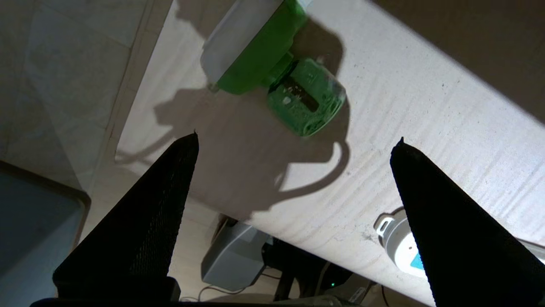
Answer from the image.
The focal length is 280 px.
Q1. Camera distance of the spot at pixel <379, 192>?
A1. 24.0 cm

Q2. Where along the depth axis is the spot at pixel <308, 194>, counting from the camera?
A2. 24.1 cm

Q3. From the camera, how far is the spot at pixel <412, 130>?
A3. 21.7 cm

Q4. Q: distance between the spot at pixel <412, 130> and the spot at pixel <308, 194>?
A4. 9.9 cm

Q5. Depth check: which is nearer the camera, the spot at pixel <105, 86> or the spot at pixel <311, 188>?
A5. the spot at pixel <311, 188>

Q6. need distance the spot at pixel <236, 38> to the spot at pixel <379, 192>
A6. 17.3 cm

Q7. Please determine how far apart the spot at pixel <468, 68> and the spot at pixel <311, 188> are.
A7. 14.8 cm

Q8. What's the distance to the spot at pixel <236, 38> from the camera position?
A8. 14.4 cm

